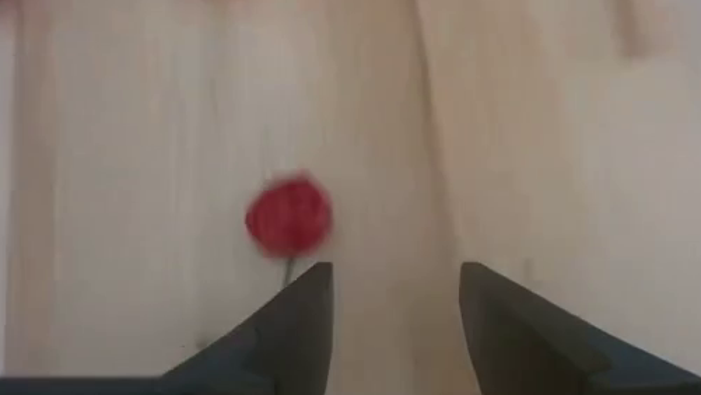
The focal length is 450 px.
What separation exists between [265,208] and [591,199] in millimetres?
104

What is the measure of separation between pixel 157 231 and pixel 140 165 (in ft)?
0.074

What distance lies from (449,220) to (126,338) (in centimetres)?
10.4

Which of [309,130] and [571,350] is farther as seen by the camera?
[309,130]

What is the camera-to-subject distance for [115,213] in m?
0.143

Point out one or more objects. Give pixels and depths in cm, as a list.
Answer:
- small red cherry (290, 217): 13.1 cm

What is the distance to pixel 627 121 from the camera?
15.2cm

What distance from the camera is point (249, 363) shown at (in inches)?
2.37

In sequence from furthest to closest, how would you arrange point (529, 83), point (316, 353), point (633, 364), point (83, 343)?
1. point (529, 83)
2. point (83, 343)
3. point (316, 353)
4. point (633, 364)

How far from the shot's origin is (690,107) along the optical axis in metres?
0.154

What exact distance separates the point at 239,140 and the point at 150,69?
40mm

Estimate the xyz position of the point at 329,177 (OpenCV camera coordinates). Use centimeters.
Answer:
(-0.7, -0.6, 14.6)

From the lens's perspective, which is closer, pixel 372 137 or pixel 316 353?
pixel 316 353

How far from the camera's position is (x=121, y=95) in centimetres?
15.2

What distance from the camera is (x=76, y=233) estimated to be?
0.141m

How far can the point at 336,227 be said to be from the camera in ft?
0.464

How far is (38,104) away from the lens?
0.494 ft

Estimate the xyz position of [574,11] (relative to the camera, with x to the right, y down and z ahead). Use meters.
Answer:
(0.081, -0.067, 0.162)
